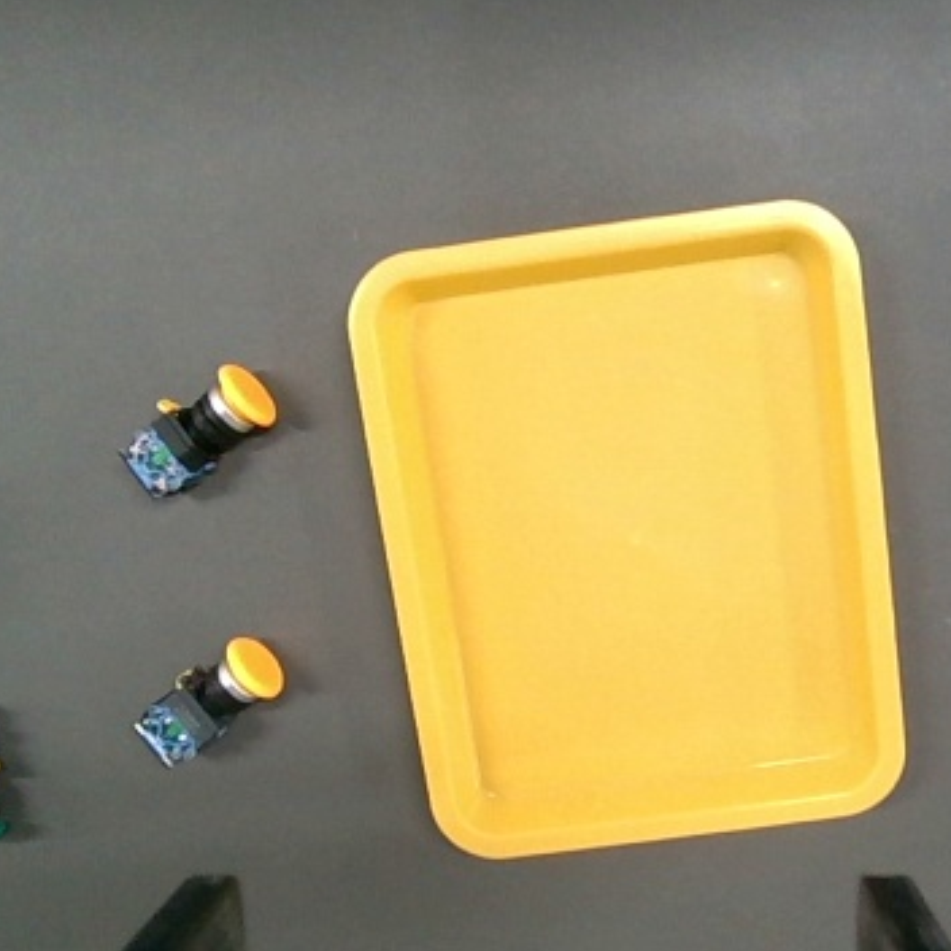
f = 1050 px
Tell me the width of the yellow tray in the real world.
Just about 26.5 cm.
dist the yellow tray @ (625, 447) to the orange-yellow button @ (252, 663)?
Just about 24.0 cm.
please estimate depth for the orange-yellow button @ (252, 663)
Roughly 58.2 cm.
